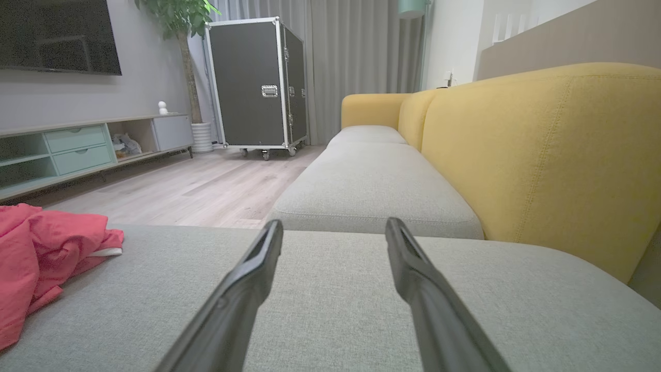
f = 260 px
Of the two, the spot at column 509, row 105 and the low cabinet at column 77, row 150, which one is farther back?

The low cabinet at column 77, row 150 sits farther back.

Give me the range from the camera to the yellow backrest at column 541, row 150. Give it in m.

About 0.49 meters from the camera.

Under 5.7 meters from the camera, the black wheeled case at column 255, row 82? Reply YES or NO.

YES.

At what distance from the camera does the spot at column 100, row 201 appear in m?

Close to 1.69 meters.

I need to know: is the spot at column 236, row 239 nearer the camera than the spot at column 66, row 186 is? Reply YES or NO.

YES.

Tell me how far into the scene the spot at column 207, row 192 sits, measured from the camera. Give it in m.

Somewhere near 1.83 meters.

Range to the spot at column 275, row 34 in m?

Looks like 2.28 meters.

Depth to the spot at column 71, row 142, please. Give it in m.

The depth is 1.69 meters.

